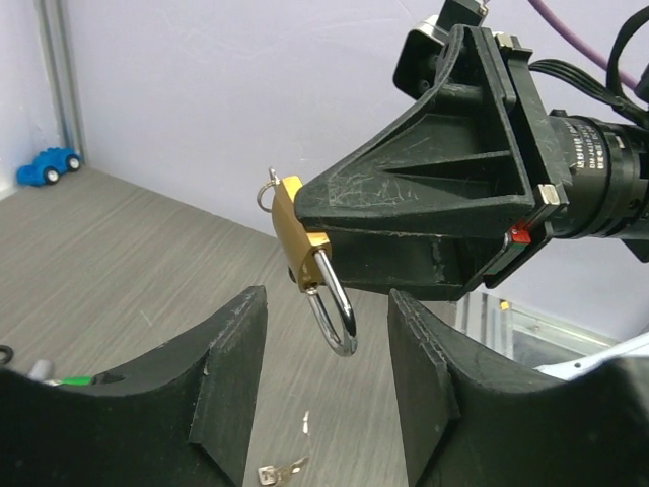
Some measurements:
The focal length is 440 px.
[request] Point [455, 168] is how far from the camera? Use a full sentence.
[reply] Measured from the camera, point [455, 168] is 16 cm away.
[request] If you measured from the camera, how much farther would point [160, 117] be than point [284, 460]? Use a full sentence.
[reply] Seen from the camera, point [160, 117] lies further off than point [284, 460] by about 26 cm.
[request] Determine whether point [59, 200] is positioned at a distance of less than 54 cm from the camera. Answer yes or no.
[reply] No.
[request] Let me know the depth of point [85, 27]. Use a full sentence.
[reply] Point [85, 27] lies at roughly 67 cm from the camera.
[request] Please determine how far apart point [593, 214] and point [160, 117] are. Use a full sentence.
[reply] A straight line from point [593, 214] to point [160, 117] would be 68 cm long.
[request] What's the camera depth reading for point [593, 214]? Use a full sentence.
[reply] The camera sees point [593, 214] at a depth of 19 cm.
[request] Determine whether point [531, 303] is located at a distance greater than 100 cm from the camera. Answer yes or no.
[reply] No.
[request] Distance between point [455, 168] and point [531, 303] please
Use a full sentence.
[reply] Point [531, 303] lies at a distance from point [455, 168] of about 63 cm.
